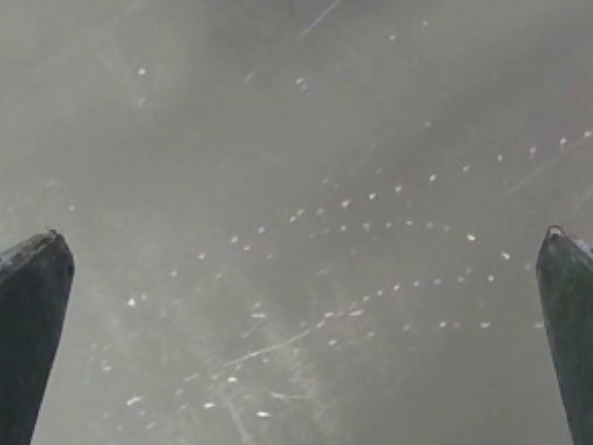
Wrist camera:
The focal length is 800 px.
the point at (397, 78) distance to camera - 36.1 cm
the point at (124, 43) camera distance - 39.1 cm
the point at (218, 183) depth estimate - 36.2 cm
the point at (439, 64) camera distance - 35.9 cm
